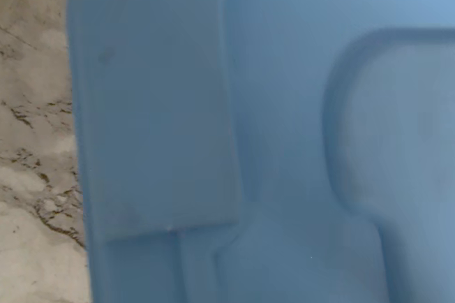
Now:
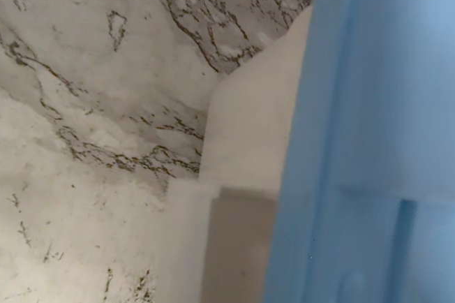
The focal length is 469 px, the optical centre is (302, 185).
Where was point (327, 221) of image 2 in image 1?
moved
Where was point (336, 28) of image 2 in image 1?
moved
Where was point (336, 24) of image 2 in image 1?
moved
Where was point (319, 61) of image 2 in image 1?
moved
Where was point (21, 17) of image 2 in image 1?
out of view
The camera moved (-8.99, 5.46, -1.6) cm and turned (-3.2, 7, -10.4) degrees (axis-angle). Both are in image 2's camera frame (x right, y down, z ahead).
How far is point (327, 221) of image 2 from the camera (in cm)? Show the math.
Same point in image 1: it moved, so can't triangulate
Estimated depth ≈ 6.2 cm
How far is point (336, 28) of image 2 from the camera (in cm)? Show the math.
Same point in image 1: it moved, so can't triangulate
Estimated depth ≈ 6.2 cm
